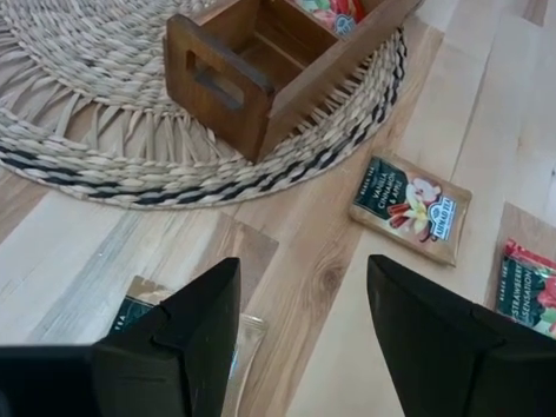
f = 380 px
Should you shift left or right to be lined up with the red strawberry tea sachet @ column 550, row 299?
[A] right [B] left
[A] right
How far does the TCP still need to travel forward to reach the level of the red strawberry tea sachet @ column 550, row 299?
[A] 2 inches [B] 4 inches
[B] 4 inches
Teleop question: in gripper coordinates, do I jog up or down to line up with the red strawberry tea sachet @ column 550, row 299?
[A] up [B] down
[B] down
